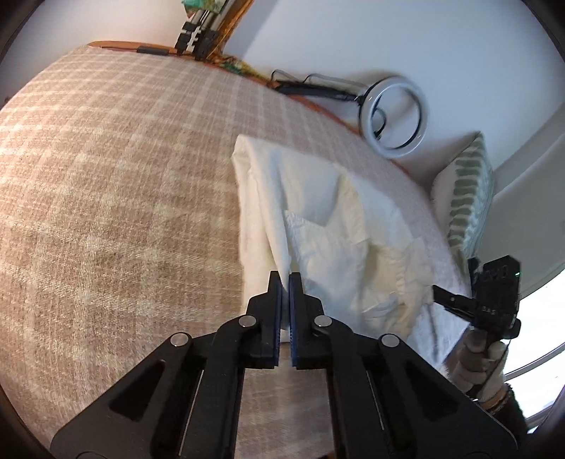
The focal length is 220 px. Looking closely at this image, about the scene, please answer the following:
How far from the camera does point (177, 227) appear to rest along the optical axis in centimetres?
13.9

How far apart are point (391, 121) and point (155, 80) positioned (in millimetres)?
637

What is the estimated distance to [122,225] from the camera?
117 millimetres

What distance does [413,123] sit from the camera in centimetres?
55.6

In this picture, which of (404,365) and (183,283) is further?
(183,283)

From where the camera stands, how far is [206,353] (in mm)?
62

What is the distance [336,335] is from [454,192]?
95.7 cm

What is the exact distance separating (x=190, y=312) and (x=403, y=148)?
2.324ft

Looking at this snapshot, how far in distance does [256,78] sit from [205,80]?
0.569 feet

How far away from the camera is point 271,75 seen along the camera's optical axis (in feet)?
1.408

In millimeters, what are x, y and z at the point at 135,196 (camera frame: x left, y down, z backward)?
(107, -21, -132)

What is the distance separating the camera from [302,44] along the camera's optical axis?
368 millimetres

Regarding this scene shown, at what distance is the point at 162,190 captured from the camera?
14.8 cm

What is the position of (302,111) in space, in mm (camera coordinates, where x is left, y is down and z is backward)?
(-48, -249, -427)

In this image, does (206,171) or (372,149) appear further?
(372,149)

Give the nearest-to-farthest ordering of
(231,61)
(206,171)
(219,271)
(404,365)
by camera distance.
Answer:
(404,365) < (219,271) < (206,171) < (231,61)

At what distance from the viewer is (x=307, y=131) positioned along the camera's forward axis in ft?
1.231

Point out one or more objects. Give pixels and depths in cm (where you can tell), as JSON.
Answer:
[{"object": "checked bedspread", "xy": [117, 198], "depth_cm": 12.3}, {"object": "green striped pillow", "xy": [466, 201], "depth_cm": 64.4}, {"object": "smooth white ring light", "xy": [394, 117]}]
